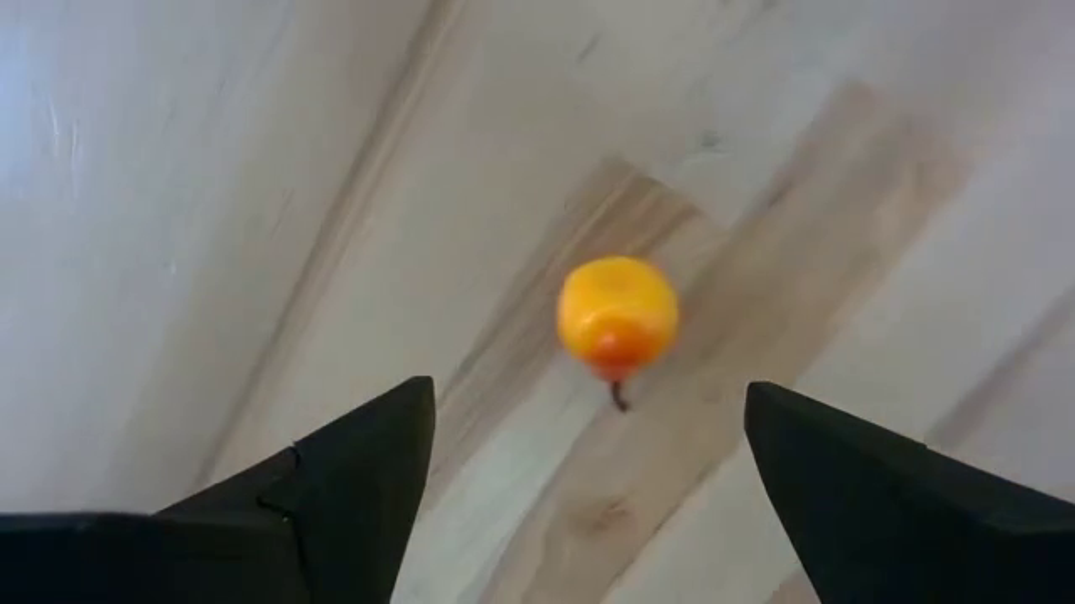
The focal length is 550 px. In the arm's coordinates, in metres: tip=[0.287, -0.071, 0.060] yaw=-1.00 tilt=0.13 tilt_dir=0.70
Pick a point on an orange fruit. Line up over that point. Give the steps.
Orange fruit: pixel (618, 316)
Going straight down, the gripper lands at: (586, 367)
Gap right in the image ≈ 0.007 m
Gap up in the image ≈ 0.013 m
Image right, in the arm's axes = (cos(yaw), sin(yaw)) = (cos(-1.00), sin(-1.00)) = (0.540, -0.841)
Image up, in the arm's axes = (-sin(yaw), cos(yaw)) = (0.841, 0.540)
Move = gap right × image right + gap up × image up = 0.007 × (0.540, -0.841) + 0.013 × (0.841, 0.540) = (0.015, 0.001) m
Target = tip + move = (0.287, -0.071) + (0.015, 0.001) = (0.302, -0.070) m
Length of the move = √(0.015² + 0.001²) = 0.015 m
Already lined up (within 0.02 m)? 0.015 < 0.02, so yes
